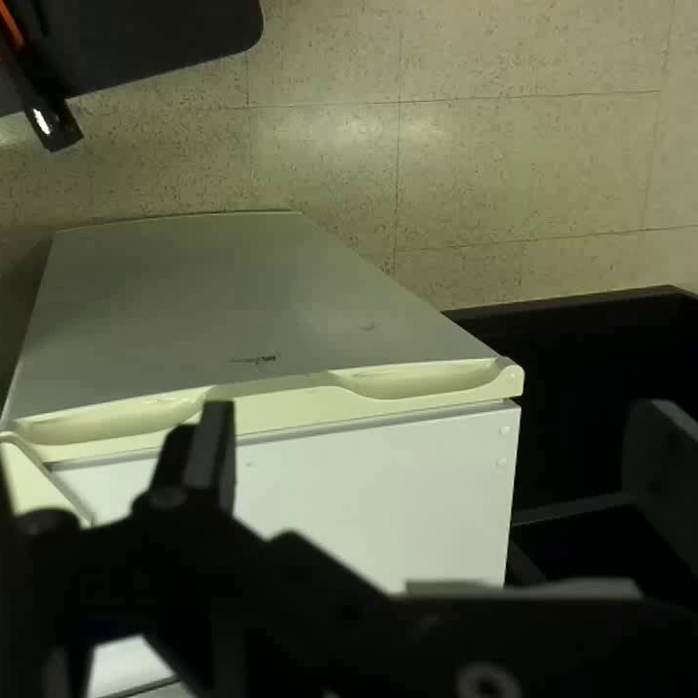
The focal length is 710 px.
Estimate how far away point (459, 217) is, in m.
1.477
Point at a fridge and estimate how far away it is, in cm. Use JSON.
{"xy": [216, 306], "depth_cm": 83.8}
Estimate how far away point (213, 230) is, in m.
1.242
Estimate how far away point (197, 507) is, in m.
0.114
